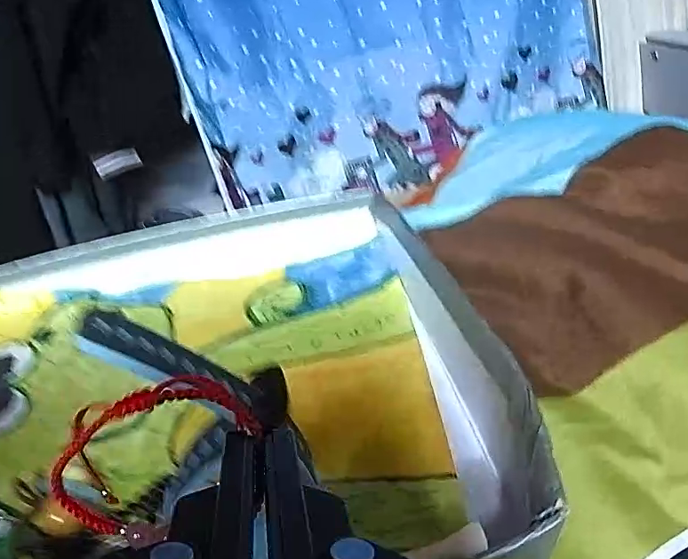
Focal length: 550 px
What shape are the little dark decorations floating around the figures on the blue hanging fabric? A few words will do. Heart-shaped
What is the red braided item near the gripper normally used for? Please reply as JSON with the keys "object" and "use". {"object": "red braided bracelet", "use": "worn around the wrist as jewellery"}
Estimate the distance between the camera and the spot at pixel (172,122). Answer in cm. 93 cm.
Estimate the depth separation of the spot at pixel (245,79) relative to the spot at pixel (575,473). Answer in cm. 56 cm.
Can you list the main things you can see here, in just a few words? Open box, braided bracelet, gripper, bedding, patterned curtain, dark clothing
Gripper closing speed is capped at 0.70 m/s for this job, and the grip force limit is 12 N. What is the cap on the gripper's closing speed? The gripper's closing speed is capped at 0.70 m/s.
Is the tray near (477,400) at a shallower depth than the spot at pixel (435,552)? No.
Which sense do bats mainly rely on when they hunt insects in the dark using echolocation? They mainly rely on hearing, listening for the echoes of their own calls.
